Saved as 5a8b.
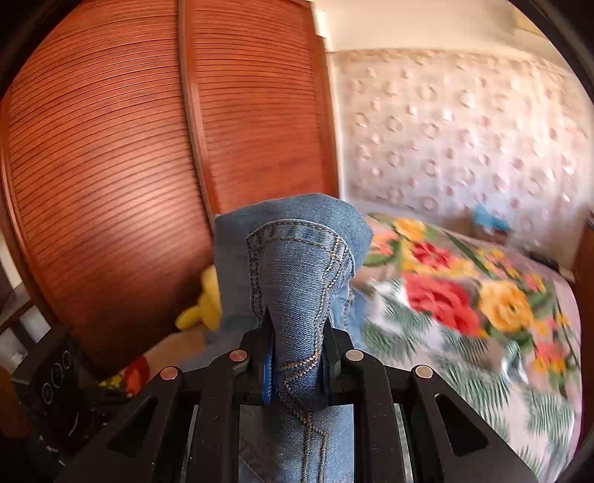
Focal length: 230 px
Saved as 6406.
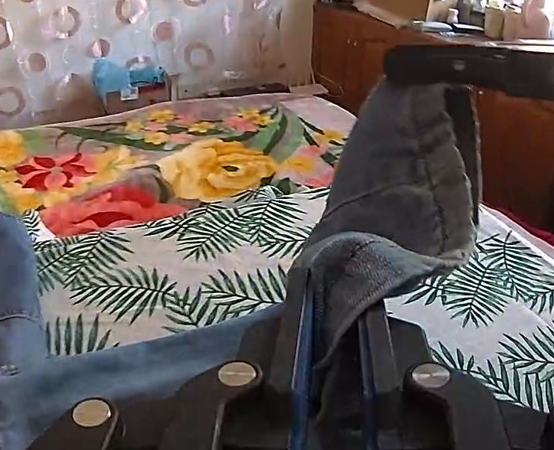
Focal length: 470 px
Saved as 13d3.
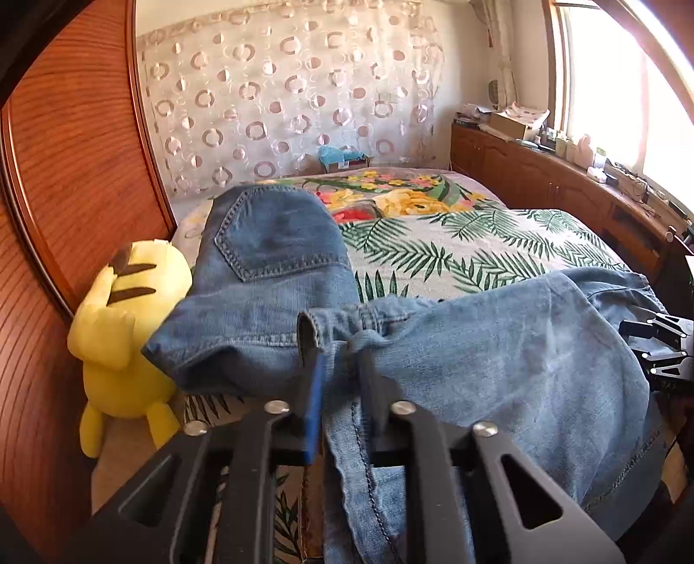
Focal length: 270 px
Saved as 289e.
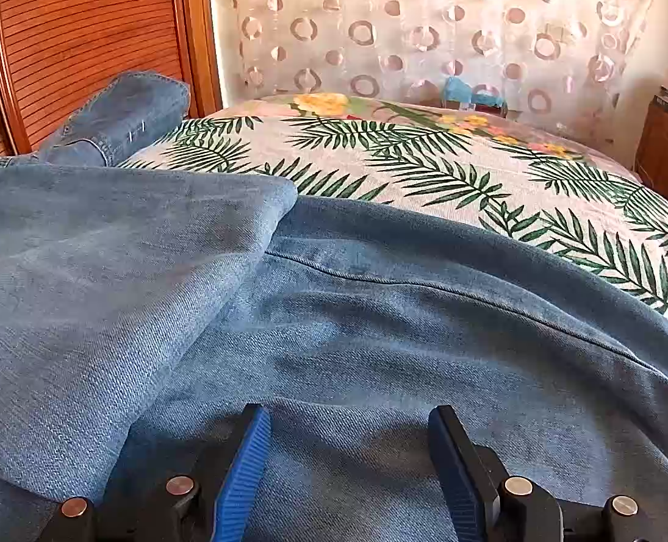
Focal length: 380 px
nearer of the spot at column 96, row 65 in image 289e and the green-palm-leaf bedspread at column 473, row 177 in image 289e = the green-palm-leaf bedspread at column 473, row 177 in image 289e
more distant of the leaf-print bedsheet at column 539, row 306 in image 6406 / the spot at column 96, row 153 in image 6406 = the spot at column 96, row 153 in image 6406
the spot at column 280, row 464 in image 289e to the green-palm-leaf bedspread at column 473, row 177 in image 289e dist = 25cm
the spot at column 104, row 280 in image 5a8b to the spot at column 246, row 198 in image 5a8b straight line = 58cm
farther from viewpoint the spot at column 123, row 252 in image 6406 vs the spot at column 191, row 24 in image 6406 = the spot at column 191, row 24 in image 6406
